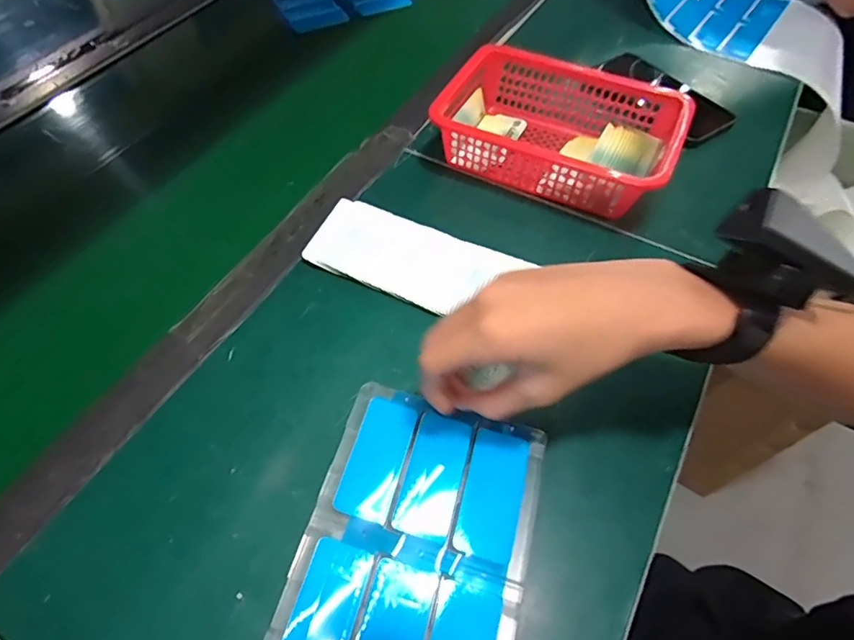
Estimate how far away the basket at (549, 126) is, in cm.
49.4
